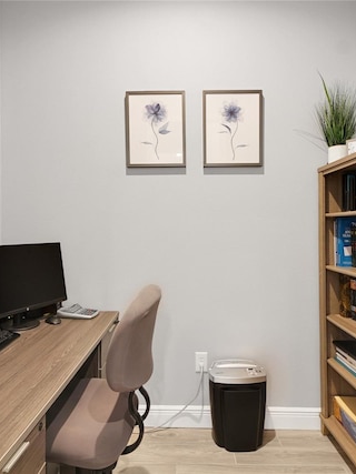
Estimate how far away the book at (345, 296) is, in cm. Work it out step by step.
Edge pixels: (345, 276), (345, 317)
Real size: about 24.3 cm
Size in pixels = 317 - 276 = 41 px
Focal length: about 350 px
Distance = focal length * real size / size in pixels = 350 * 24.3 / 41 = 207.4 cm
